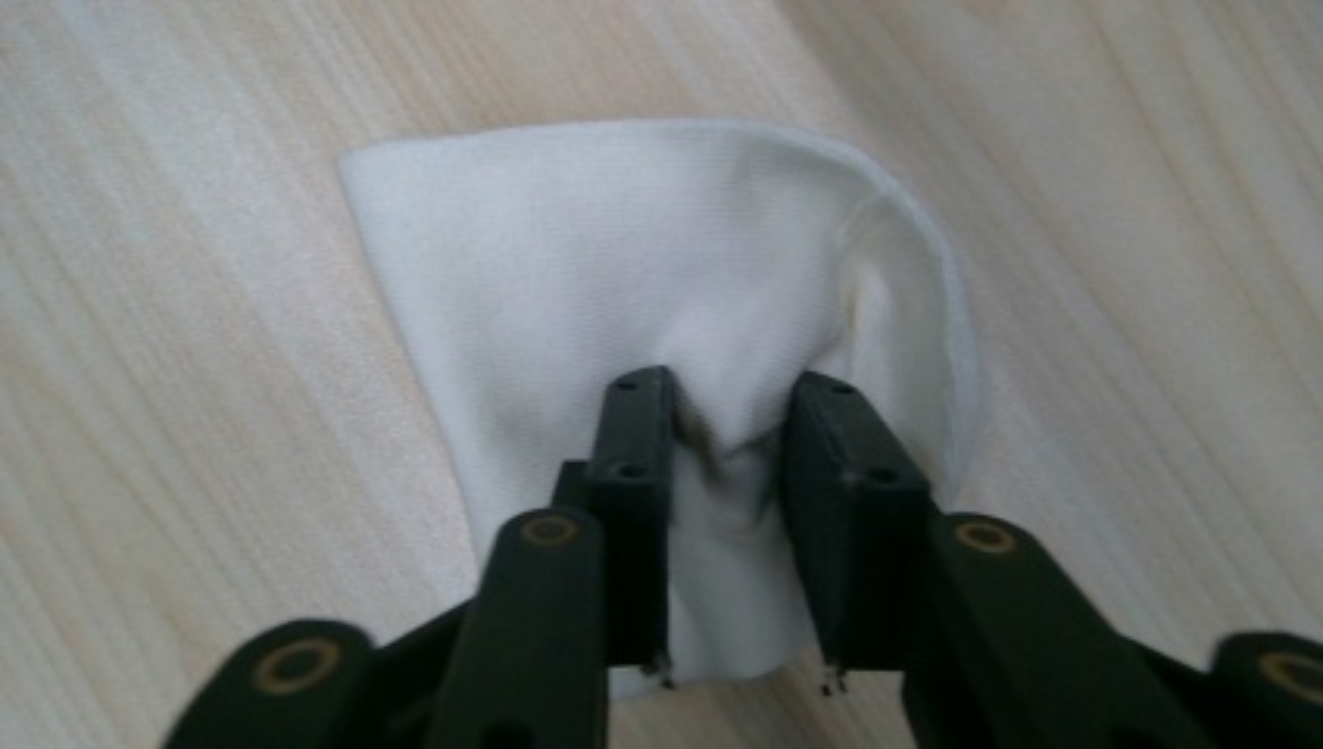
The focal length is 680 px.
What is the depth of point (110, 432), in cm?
11.2
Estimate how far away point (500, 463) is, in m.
0.094
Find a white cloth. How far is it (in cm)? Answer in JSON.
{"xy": [709, 248], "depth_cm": 9.4}
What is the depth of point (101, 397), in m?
0.112
